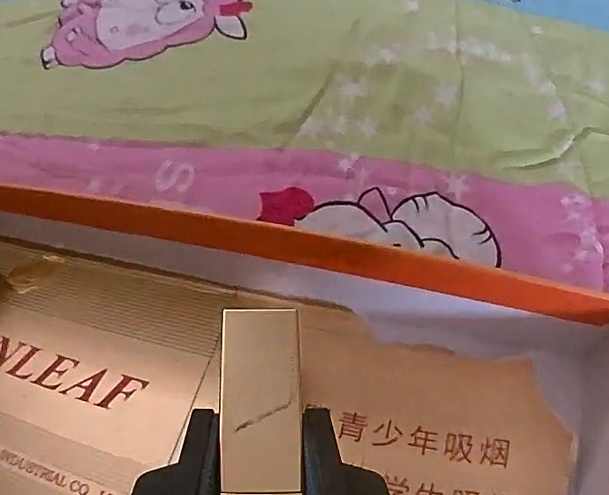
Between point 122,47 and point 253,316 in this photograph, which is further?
point 122,47

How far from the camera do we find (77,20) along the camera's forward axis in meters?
0.269

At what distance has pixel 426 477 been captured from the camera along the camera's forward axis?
124 mm

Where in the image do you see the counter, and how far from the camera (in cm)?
(362,78), 21.7 cm

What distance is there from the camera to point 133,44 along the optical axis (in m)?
0.248

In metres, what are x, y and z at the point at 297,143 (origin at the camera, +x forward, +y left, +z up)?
(0.199, 0.002, 0.038)

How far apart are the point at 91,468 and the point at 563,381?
0.426ft

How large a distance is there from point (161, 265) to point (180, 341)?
2.5cm

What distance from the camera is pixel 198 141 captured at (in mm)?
203

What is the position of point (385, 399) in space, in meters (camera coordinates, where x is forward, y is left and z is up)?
(0.138, -0.022, -0.040)

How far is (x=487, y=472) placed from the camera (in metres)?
0.123

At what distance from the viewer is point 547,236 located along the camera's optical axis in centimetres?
17.2

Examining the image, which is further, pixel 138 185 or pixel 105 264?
pixel 138 185

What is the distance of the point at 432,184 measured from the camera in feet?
0.608

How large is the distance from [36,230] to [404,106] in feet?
0.472

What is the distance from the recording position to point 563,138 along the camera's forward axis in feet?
0.650

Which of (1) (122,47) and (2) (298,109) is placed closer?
(2) (298,109)

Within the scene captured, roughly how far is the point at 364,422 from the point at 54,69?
0.736 feet
